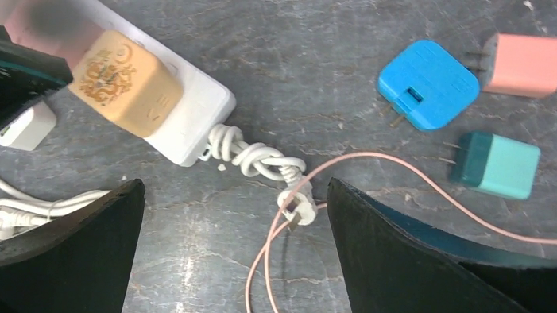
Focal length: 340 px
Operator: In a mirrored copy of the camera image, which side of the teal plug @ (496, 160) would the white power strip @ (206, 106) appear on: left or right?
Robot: Right.
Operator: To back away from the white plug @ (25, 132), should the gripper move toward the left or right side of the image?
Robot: Right.
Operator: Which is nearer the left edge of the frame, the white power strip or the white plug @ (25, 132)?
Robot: The white plug.
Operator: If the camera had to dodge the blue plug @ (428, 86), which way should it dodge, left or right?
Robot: Left.
